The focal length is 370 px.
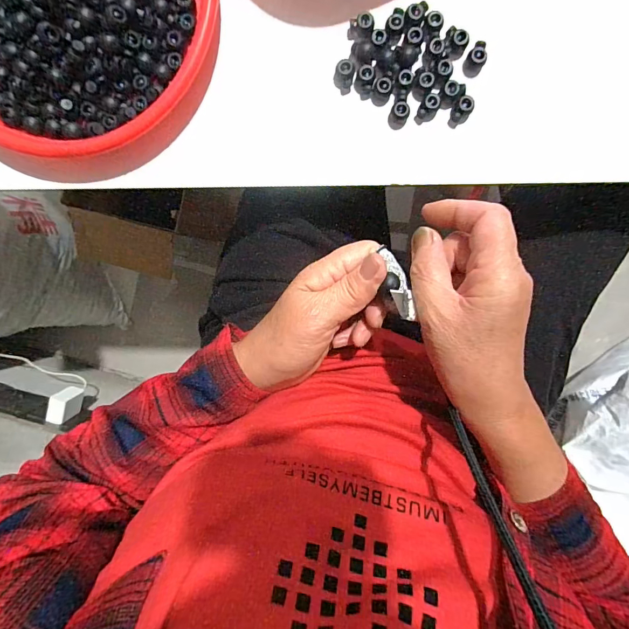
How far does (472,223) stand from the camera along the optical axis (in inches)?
8.83

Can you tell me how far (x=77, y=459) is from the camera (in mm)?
287

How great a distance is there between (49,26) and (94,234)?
534 millimetres

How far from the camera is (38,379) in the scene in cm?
80.6

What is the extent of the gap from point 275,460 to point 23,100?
0.347 metres

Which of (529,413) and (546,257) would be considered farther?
(546,257)

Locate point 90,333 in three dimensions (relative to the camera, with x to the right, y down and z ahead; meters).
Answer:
(-0.527, 0.044, 0.886)

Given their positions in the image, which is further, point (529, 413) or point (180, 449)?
point (180, 449)

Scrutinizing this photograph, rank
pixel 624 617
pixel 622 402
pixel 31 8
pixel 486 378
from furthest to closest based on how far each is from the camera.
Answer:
pixel 622 402, pixel 31 8, pixel 624 617, pixel 486 378

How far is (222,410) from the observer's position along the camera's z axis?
0.272 meters

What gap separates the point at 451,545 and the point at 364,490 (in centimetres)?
5.4

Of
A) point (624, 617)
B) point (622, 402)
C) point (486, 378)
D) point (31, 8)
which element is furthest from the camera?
point (622, 402)

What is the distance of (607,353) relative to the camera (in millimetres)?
796

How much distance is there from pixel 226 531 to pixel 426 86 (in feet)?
1.106

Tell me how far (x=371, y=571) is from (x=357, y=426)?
0.307 ft

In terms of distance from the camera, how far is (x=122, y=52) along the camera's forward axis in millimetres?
294

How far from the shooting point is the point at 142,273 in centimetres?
87.2

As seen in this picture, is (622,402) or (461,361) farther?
(622,402)

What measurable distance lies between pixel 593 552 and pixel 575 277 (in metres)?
0.254

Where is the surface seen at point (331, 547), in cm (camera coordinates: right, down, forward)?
(0.9, 12.4, 19.9)

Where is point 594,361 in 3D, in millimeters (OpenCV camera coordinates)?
(603, 101, 800)

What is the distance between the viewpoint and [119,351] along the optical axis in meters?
0.880

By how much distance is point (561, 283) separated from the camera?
0.386 m
